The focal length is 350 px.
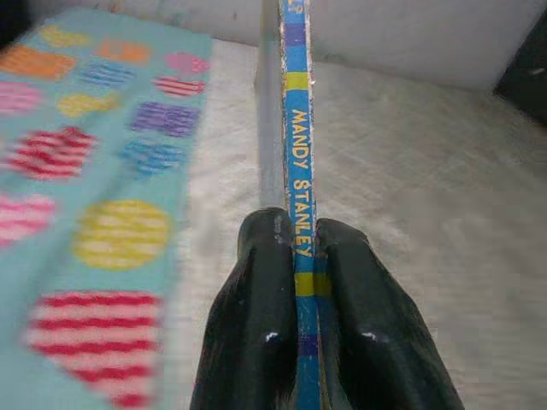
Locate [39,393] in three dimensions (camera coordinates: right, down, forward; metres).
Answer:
(-0.232, 0.184, 0.339)

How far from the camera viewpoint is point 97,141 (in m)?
0.663

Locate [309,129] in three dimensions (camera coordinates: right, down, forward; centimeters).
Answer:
(0.9, -2.1, 9.6)

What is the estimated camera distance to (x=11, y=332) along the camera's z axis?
0.378m

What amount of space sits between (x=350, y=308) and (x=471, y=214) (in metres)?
0.831

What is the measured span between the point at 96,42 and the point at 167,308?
35.05 inches

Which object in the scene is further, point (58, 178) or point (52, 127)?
point (52, 127)

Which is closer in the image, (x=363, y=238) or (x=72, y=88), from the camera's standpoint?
(x=363, y=238)

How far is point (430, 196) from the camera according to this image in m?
0.793

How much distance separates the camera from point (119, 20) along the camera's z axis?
115.5 centimetres

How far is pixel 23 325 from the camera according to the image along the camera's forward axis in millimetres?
387

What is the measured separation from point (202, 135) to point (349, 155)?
1.166ft

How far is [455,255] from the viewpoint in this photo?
655 millimetres

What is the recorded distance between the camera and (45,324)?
395mm

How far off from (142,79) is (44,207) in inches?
19.72

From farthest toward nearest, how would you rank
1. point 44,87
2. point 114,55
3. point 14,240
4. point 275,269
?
point 114,55
point 44,87
point 14,240
point 275,269

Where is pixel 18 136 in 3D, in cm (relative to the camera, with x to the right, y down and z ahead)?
(-46.9, -12.5, 62.4)

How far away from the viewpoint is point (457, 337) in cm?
51.2

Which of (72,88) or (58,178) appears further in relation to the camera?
(72,88)

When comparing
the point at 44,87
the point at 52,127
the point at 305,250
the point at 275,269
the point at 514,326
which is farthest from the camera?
the point at 44,87

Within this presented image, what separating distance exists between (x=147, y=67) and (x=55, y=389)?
83.8 cm

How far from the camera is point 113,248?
493mm

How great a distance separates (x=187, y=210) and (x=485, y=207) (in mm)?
685
